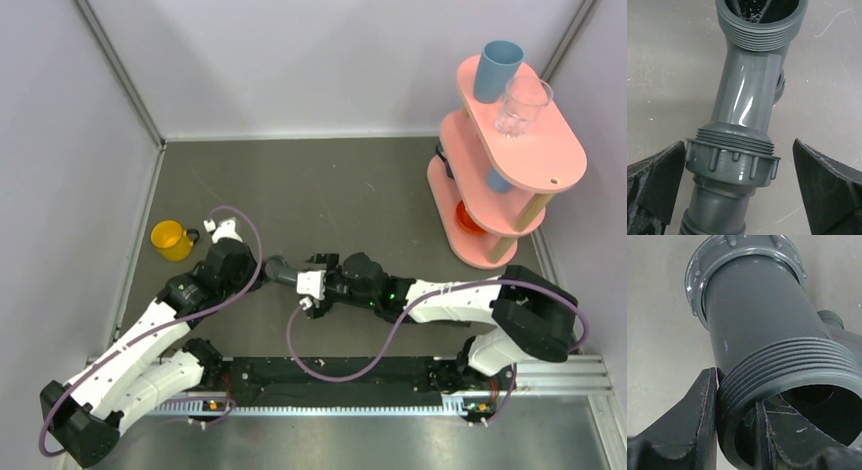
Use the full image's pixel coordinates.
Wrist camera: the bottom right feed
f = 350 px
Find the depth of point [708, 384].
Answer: 12.6 cm
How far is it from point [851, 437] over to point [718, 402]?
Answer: 5.4 cm
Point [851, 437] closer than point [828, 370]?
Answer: nope
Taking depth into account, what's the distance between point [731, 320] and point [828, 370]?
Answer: 4.7 cm
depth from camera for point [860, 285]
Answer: 31.5 cm
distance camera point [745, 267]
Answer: 16.0 cm
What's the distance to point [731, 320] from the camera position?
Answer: 13.9 cm
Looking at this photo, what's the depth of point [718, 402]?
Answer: 11.6 cm
